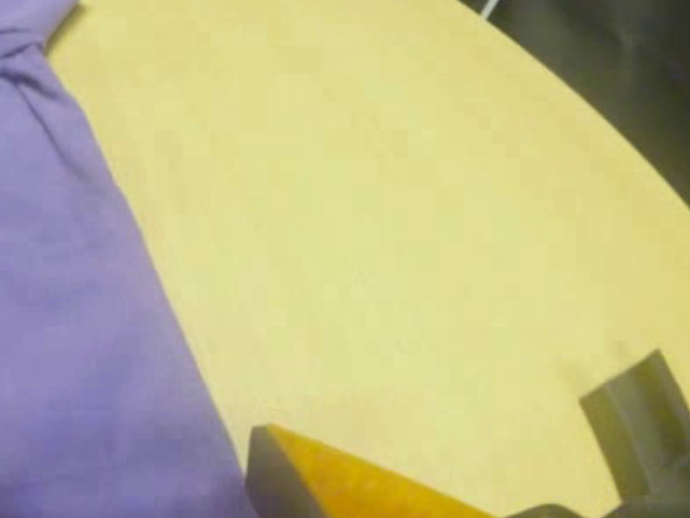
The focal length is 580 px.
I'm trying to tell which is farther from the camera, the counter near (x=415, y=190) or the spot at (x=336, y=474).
The counter near (x=415, y=190).
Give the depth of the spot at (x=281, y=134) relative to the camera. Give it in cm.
About 33.8 centimeters.
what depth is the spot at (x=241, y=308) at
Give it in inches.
About 9.9 inches.
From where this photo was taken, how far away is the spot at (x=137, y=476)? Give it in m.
About 0.184 meters.
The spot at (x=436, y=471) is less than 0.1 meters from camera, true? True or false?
False.
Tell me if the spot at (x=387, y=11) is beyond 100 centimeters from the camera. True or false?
False.
